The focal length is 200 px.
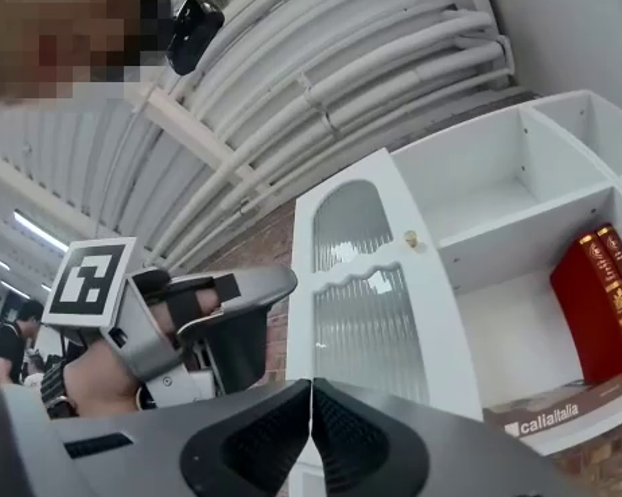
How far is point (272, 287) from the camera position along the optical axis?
154 millimetres

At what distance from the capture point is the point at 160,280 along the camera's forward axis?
0.115m

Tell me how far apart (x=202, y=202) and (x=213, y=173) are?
0.405m

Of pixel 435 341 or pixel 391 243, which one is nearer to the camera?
pixel 435 341

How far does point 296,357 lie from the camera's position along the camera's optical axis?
1.103 feet

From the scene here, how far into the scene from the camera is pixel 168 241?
164.2 cm

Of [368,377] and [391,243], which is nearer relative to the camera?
[368,377]

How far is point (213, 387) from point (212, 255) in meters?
1.952

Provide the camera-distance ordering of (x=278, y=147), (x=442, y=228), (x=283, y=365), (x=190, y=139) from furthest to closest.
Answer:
(x=278, y=147) → (x=190, y=139) → (x=283, y=365) → (x=442, y=228)

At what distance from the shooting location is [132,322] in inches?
3.57

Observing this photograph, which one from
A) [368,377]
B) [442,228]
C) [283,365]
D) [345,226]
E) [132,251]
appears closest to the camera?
[132,251]

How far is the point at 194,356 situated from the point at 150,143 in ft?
6.432

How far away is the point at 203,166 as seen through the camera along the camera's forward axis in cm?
156.4

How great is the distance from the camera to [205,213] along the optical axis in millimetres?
1590

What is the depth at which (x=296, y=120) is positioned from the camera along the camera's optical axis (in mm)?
1041

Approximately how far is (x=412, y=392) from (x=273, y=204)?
1395mm

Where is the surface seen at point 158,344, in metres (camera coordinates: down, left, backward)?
(0.051, 0.087, -0.091)

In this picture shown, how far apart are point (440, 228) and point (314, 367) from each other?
0.529 metres

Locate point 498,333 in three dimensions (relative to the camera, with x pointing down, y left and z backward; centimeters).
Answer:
(17.4, -42.2, -32.7)

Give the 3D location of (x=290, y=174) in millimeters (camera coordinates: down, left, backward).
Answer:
(-454, 127, -1233)

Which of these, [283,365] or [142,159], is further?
[142,159]

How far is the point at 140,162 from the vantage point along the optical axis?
1457 millimetres

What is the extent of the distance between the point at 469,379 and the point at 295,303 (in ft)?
1.075
